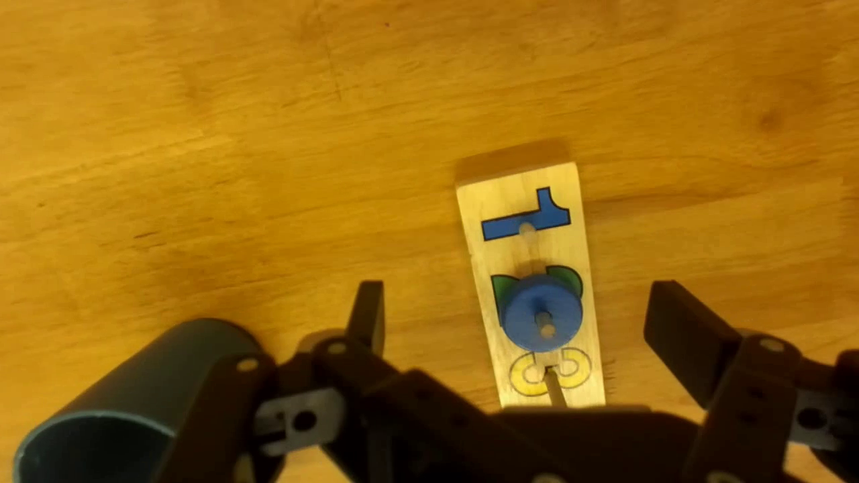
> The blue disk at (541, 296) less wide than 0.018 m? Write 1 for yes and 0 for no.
0
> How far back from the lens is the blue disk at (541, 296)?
8.6 in
